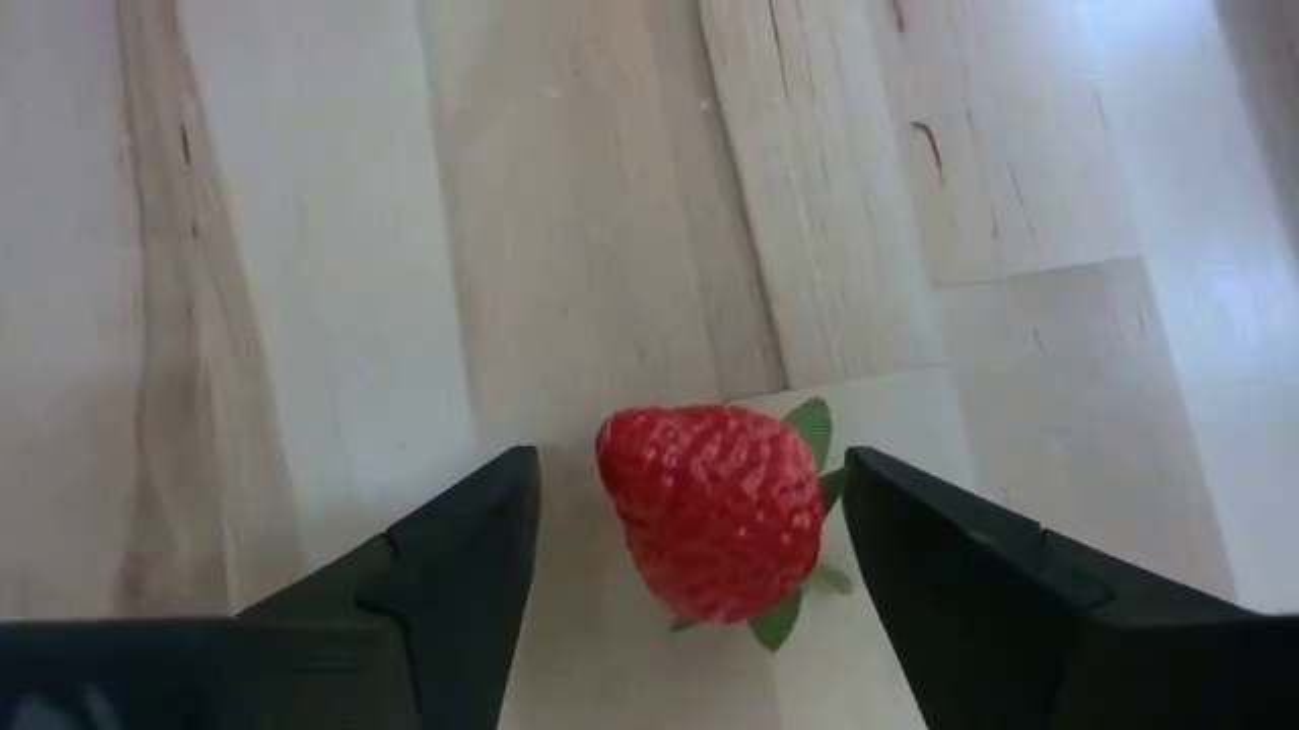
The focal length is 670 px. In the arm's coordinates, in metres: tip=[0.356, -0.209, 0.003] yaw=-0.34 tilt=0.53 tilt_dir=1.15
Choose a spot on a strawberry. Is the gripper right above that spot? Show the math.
Strawberry: pixel (709, 505)
Where the gripper would land: (710, 475)
Error right in the picture ≈ -0.003 m
Error up in the picture ≈ -0.004 m
Picture right, in the arm's axes = (cos(yaw), sin(yaw)) = (cos(-0.34), sin(-0.34)) = (0.943, -0.333)
Picture up, in the arm's axes = (-sin(yaw), cos(yaw)) = (0.333, 0.943)
Move = error right × picture right + error up × picture up = -0.003 × (0.943, -0.333) + (-0.004) × (0.333, 0.943) = (-0.004, -0.003) m
Target = tip + move = (0.356, -0.209) + (-0.004, -0.003) = (0.352, -0.212) m
Distance to move = √((-0.004)² + (-0.003)²) = 0.005 m
Lined up (within 0.02 m)? 0.005 < 0.02, so yes
